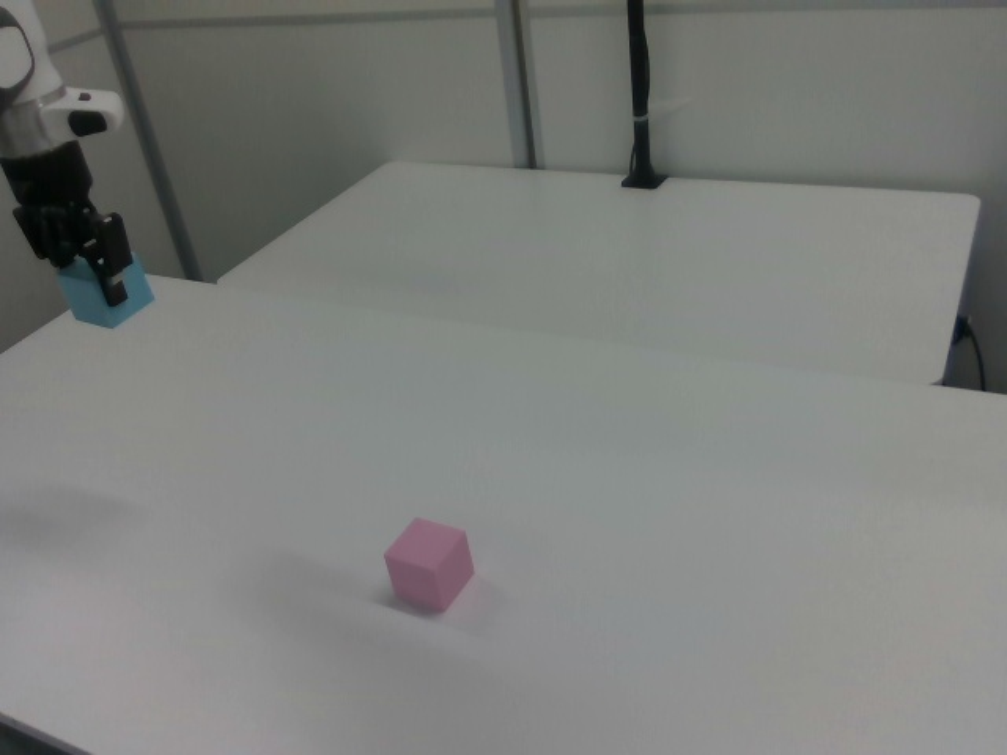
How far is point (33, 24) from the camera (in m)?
0.868
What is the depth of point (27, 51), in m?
0.836
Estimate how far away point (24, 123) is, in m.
0.883
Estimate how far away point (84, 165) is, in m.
0.951
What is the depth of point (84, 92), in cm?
93.5
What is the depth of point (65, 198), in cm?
93.7
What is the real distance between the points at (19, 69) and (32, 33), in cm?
6.5
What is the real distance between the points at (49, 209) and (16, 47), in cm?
19.2
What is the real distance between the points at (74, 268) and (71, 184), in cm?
12.7
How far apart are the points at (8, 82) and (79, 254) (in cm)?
20.8
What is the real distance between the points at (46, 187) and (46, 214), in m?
0.058
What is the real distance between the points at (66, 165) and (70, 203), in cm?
3.8
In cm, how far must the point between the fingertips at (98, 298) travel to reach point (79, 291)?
2.9
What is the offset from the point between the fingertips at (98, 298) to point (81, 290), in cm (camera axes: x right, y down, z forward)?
-2.4, -1.0, 1.2
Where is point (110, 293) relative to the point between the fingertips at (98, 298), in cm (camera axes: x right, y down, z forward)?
2.6, -0.2, -3.0
